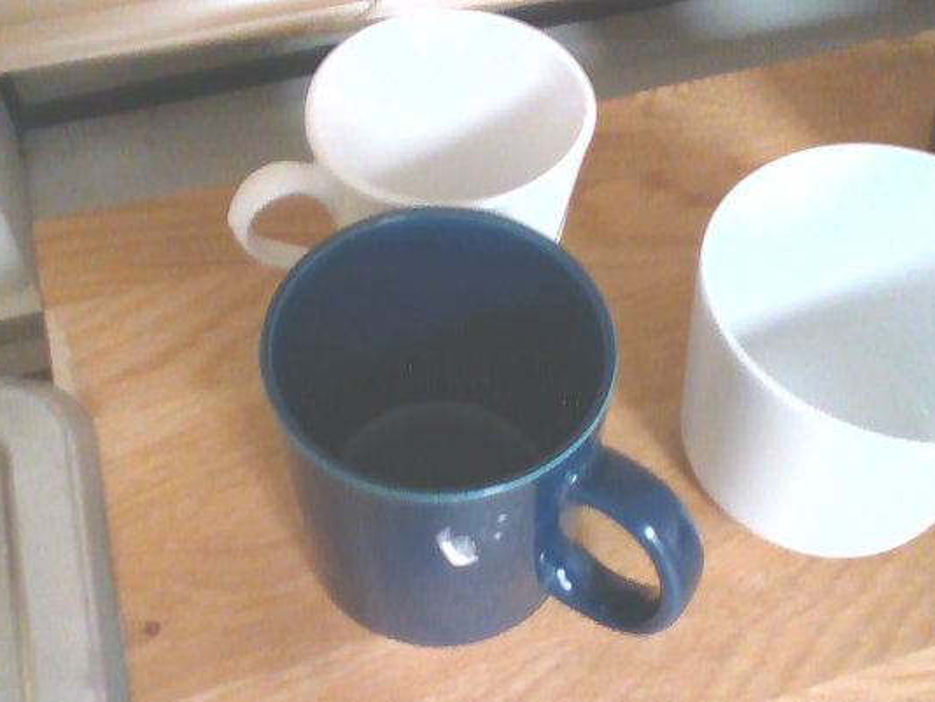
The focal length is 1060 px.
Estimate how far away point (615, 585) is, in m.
0.28
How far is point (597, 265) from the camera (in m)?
0.37
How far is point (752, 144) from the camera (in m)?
0.41
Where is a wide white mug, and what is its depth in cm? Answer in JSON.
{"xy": [850, 401], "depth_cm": 33.4}
